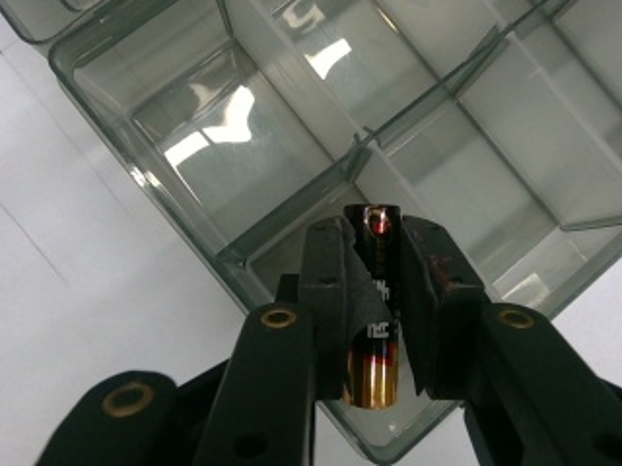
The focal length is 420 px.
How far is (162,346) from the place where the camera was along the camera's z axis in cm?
13.9

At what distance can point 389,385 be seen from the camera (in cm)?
8.9

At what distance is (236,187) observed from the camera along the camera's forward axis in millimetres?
143

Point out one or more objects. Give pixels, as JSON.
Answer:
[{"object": "box", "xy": [160, 189]}]

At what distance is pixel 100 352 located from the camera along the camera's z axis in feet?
0.453

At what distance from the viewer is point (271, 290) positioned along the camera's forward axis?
0.460ft

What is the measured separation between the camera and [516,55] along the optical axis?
11.0cm

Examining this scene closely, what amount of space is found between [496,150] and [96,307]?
0.479 ft

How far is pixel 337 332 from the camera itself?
2.85 inches

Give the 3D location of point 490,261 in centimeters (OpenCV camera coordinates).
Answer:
(6.3, 1.0, 14.5)

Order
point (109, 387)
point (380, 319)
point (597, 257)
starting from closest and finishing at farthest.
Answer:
1. point (109, 387)
2. point (380, 319)
3. point (597, 257)

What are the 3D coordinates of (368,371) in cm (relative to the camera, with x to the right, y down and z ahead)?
(1.2, 2.9, 8.8)

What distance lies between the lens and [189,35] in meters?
0.145

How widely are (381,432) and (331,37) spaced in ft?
0.448

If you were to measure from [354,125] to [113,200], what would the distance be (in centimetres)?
8.6

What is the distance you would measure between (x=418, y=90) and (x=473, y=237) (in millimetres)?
56

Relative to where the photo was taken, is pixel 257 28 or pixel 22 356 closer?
pixel 257 28

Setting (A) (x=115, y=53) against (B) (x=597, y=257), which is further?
(A) (x=115, y=53)
